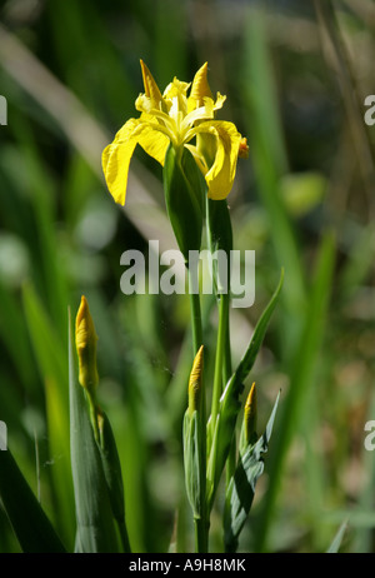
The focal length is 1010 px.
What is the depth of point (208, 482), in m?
0.592
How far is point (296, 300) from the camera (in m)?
1.130
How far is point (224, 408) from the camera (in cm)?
58.2
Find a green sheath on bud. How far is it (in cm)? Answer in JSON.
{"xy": [194, 439], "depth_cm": 57.9}
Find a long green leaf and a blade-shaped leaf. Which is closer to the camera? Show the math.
Long green leaf: at (300, 379), depth ≈ 86.9 cm
Blade-shaped leaf: at (89, 476), depth ≈ 60.3 cm
Compare the depths: 60.3 < 86.9
Answer: blade-shaped leaf
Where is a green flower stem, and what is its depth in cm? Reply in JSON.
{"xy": [204, 509], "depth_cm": 59.1}
